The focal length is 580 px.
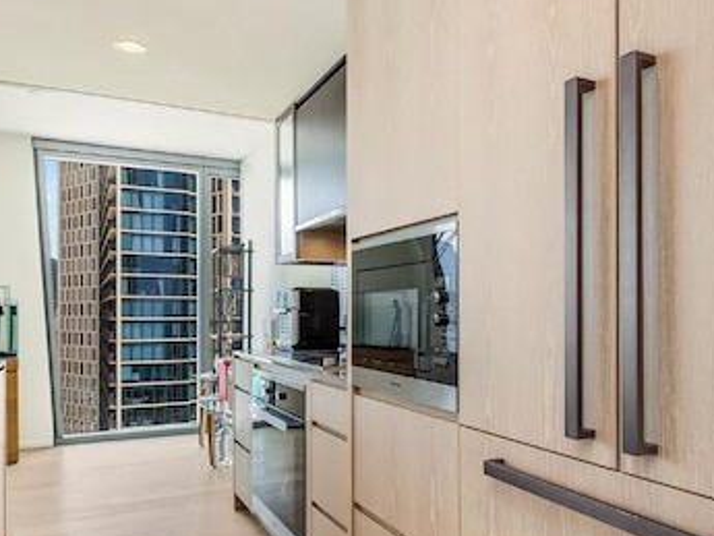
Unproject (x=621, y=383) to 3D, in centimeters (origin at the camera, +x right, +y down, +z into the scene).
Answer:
(47, 21, 100)

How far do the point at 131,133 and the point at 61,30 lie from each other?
213cm

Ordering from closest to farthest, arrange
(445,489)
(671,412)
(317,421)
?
(671,412) < (445,489) < (317,421)

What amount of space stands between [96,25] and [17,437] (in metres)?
3.46

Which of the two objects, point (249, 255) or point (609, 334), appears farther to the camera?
point (249, 255)

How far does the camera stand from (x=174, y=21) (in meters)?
2.63

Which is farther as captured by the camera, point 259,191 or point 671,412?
point 259,191

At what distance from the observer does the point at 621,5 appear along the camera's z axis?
1071 mm

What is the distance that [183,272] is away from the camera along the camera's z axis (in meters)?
5.65

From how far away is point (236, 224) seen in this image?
567cm

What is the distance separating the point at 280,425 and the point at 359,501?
32.1 inches

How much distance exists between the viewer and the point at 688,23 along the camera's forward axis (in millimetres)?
952

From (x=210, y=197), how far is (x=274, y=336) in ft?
6.09

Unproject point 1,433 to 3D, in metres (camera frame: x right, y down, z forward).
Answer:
(-1.69, 0.79, 2.73)

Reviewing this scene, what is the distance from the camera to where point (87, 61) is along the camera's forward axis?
3.07m

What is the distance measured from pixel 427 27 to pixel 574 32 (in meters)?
0.61

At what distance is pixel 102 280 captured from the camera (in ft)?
17.8

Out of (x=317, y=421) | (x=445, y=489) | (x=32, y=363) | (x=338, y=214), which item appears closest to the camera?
(x=445, y=489)

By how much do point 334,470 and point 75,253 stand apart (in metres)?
4.18

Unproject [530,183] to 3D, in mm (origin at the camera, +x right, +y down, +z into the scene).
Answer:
(374, -178, 1262)

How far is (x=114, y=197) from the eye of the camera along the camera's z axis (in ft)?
18.1

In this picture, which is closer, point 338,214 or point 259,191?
point 338,214

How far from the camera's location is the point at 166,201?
18.5 feet
